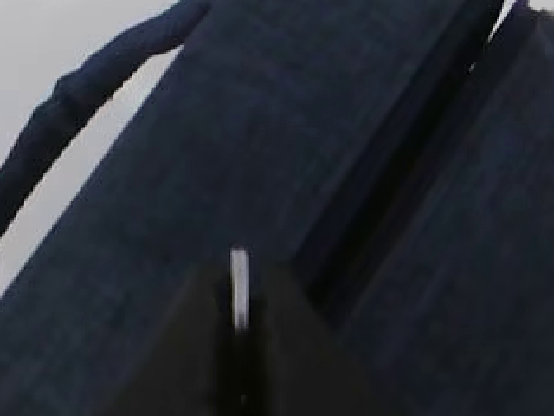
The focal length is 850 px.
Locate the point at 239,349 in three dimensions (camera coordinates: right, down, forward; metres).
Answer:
(-0.005, 0.018, 0.108)

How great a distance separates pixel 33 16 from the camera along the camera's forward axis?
1.451 feet

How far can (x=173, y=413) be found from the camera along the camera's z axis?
81 millimetres

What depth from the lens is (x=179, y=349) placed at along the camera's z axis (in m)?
0.093

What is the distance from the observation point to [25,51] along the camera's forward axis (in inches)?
17.18

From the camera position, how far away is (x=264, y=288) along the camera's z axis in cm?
10.8

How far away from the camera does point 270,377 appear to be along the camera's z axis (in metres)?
0.089

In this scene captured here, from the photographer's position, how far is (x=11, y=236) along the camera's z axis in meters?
0.402

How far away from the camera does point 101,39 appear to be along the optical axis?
0.431 metres

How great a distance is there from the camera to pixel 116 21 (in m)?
0.432
